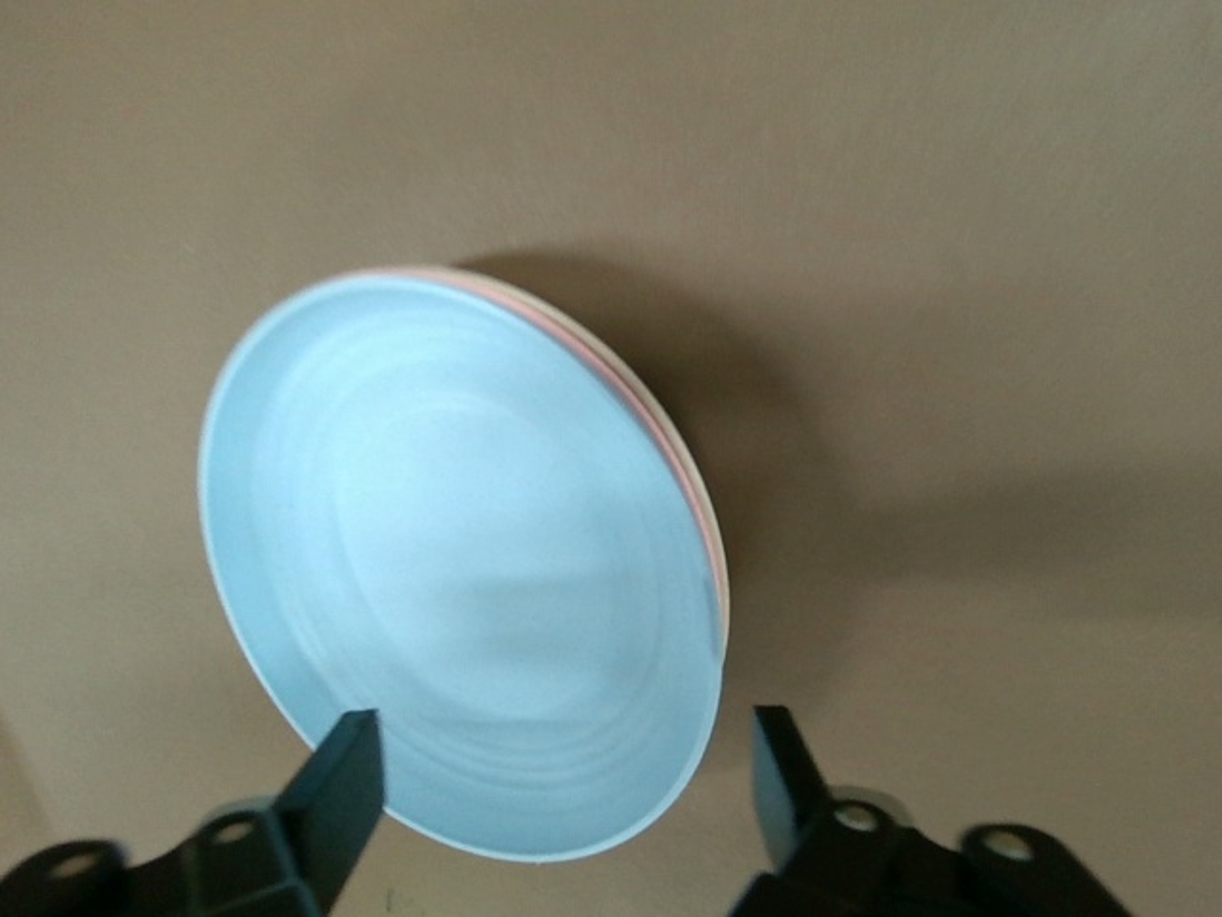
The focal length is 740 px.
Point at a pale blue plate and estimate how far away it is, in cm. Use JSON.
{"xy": [459, 574], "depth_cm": 26.1}
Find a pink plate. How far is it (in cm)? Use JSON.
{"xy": [673, 455], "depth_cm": 20.5}
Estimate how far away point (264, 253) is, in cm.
27.5
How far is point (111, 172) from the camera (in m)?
0.295
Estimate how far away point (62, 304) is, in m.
0.326
